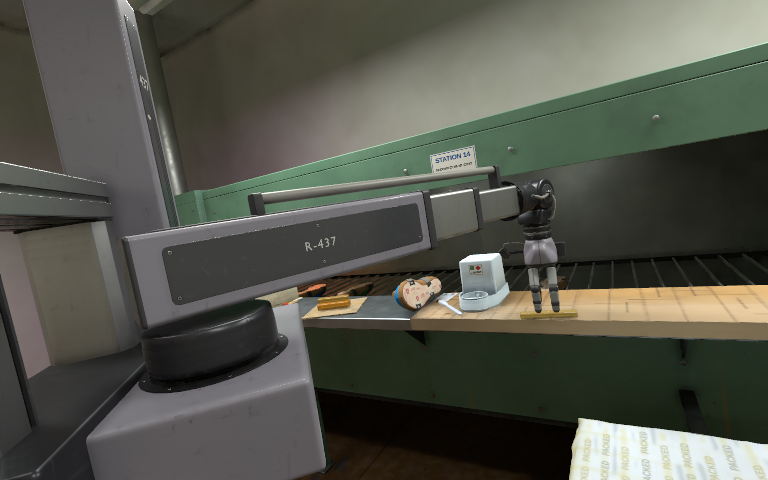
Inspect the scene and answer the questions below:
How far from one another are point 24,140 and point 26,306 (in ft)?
3.441

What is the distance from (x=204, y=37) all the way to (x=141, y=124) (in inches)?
114.36

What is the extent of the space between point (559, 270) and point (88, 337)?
1762mm

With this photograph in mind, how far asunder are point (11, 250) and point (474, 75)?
2.900 m

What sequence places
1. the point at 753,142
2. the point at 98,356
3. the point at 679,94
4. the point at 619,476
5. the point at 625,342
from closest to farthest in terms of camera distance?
1. the point at 98,356
2. the point at 619,476
3. the point at 679,94
4. the point at 625,342
5. the point at 753,142

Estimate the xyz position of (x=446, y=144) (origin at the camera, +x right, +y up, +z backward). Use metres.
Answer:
(0.199, 0.303, -1.229)

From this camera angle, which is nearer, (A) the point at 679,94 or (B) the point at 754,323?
(B) the point at 754,323

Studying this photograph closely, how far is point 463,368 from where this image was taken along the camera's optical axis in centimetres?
125.5

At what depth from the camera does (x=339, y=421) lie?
6.802 feet

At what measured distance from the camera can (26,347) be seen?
237.4 centimetres

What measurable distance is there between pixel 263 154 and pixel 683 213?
246.4 cm

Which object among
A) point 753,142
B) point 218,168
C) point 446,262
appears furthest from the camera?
point 218,168

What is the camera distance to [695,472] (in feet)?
2.100

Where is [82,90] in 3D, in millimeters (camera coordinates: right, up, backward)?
(-405, 201, -520)

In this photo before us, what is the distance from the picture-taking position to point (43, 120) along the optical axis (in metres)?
2.553

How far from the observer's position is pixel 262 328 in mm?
428

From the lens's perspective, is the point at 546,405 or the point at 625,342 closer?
the point at 625,342

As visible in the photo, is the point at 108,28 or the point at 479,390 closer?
the point at 108,28

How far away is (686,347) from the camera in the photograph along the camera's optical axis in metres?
0.880

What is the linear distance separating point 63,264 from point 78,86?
23.8 cm

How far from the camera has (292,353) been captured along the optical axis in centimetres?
42.9

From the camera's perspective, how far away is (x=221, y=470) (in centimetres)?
33.8

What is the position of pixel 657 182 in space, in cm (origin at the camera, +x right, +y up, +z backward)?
(109.9, 23.1, -155.5)
